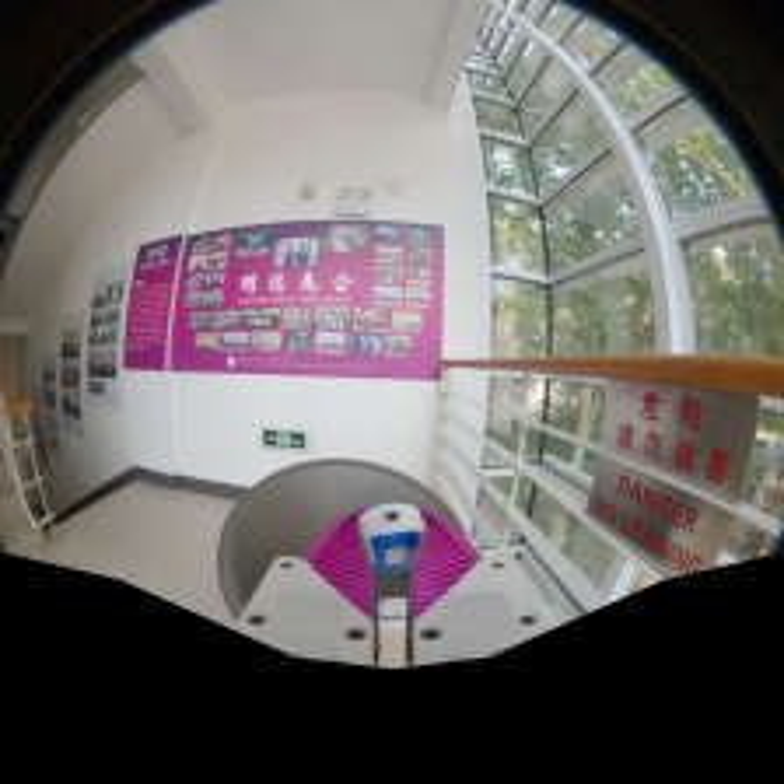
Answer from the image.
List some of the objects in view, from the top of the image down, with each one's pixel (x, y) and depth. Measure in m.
1. photo poster: [351, 299], 2.131 m
2. purple wall poster: [148, 302], 1.965 m
3. green exit sign: [274, 439], 2.192 m
4. white metal railing: [474, 470], 1.406 m

